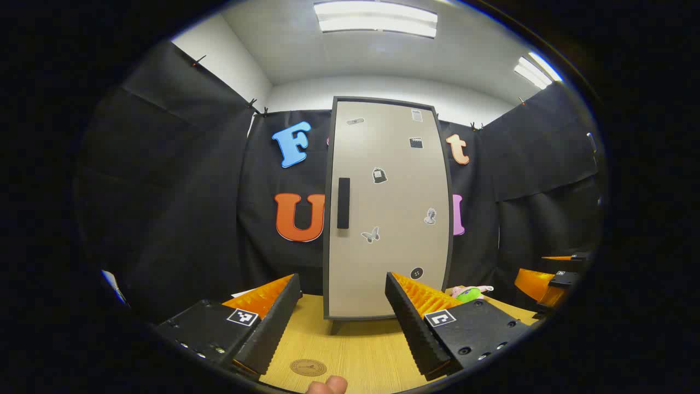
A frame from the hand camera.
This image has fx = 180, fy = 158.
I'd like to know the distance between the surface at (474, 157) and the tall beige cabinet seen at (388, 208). I'd say 104.0 centimeters.
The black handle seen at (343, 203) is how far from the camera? Estimated at 44.8 centimeters.
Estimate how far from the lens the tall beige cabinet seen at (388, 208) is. I'd say 46.5 centimeters.
